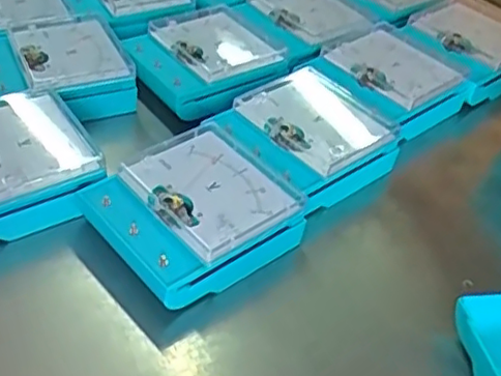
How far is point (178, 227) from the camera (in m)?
0.41
